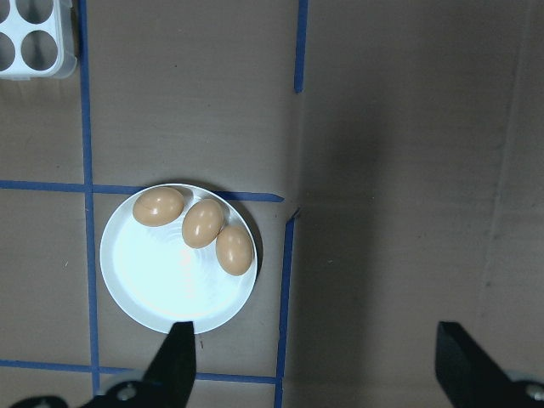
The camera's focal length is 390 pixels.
**Question:** Can you tell how far point (x=19, y=269) is from the camera?
[A] 48 cm
[B] 27 cm
**Answer:** A

**Question:** In this picture, how far from the camera is point (x=301, y=310)?
[A] 48 cm
[B] 32 cm
[C] 71 cm
[D] 104 cm
**Answer:** A

**Question:** What distance separates the eggs located at (x=202, y=223) from the camera?
[A] 42 cm
[B] 21 cm
**Answer:** A

**Question:** Estimate how far from the lens the plate located at (x=166, y=285) is.
[A] 104 cm
[B] 47 cm
[C] 22 cm
**Answer:** B

